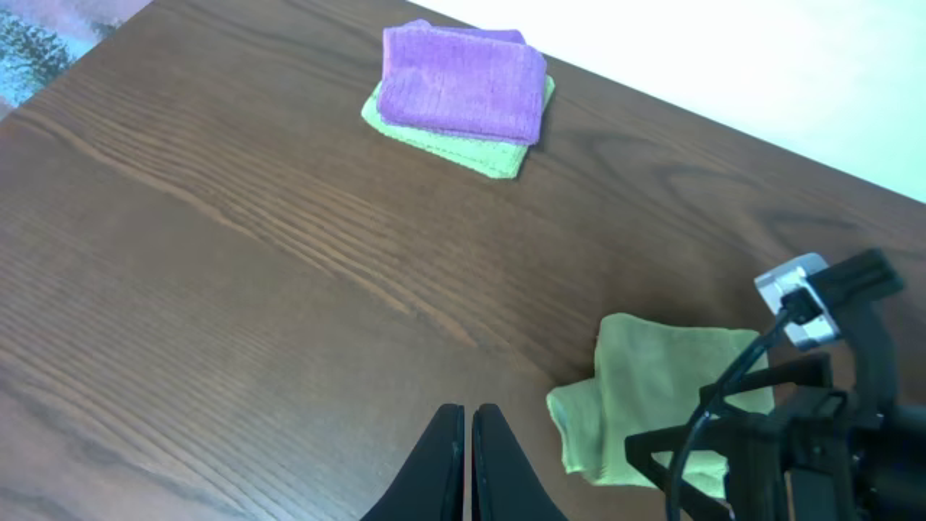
Query: Please estimate the real-world length of the magenta cloth seen at (x=465, y=77), taking its longest visible dimension. I need it in cm.
Result: 15.2
Query: Not the length, the width: how wide is the magenta cloth seen at (x=465, y=77)? I need it in cm.
Result: 10.0
